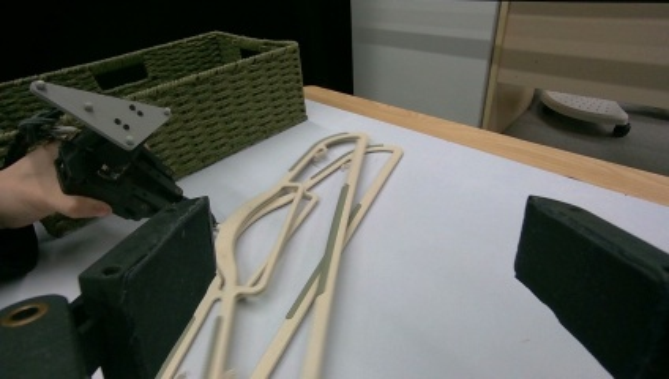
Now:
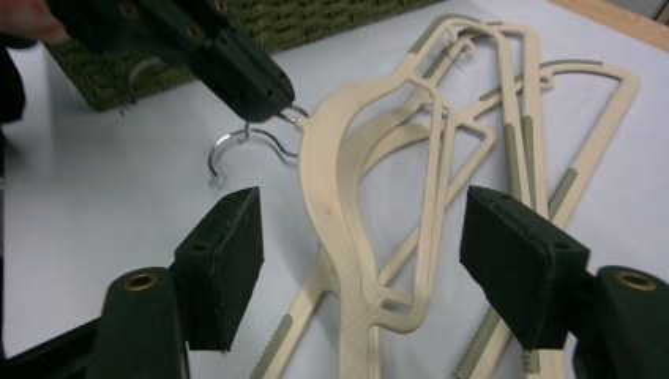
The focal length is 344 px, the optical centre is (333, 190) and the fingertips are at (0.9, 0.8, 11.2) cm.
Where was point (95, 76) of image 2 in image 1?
[55, 214]
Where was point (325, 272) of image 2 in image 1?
[215, 289]
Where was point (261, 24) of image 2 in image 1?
[169, 161]
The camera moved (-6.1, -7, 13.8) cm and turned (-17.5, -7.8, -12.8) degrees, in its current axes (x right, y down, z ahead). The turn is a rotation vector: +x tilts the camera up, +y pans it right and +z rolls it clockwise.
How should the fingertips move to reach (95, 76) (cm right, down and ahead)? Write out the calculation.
Same point in image 1: (55, 214)
Lens distortion: small
Corrected for the turn = (55, 214) rotated by (17.5, 7.8, 12.8) degrees = (126, 55)
Parallax in x = 126 - 95 = 31 px
Pixels from centre = 126 - 333 = -207 px
Depth = (focal length × move right - pixels from centre × move ahead) / parallax = (344 × (-6.1) - (-207) × 13.8) / 31 = (-2098.4 - (-2856.6)) / 31 = 758.2 / 31 = 24.5 cm
Right of the camera ≈ -17.2 cm
Down from the camera ≈ -8.2 cm
Offset = (right, down, depth) - fingertips = (-17.2, -8.2, 24.5) - (0.9, 0.8, 11.2) = (-18.1, -9.0, 13.3) cm
Would the fingertips close on that exact spot? no
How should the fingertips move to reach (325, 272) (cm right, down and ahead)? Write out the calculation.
Same point in image 1: (215, 289)
Lens distortion: small
Corrected for the turn = (215, 289) rotated by (17.5, 7.8, 12.8) degrees = (262, 159)
Parallax in y = 159 - 272 = -113 px
Pixels from centre = 159 - 190 = -31 px
Depth = (focal length × move down - pixels from centre × move ahead) / parallax = (344 × (-7) - (-31) × 13.8) / (-113) = (-2408 - (-427.8)) / (-113) = -1980.2 / (-113) = 17.5 cm
Right of the camera = (x - centre x) × depth / focal length = (325 - 333) × 17.5 / 344 = -0.4 cm
Down from the camera = (y - centre y) × depth / focal length = (272 - 190) × 17.5 / 344 = 4.2 cm
Offset = (right, down, depth) - fingertips = (-0.4, 4.2, 17.5) - (0.9, 0.8, 11.2) = (-1.3, 3.4, 6.3) cm
Would the fingertips close on that exact spot? no
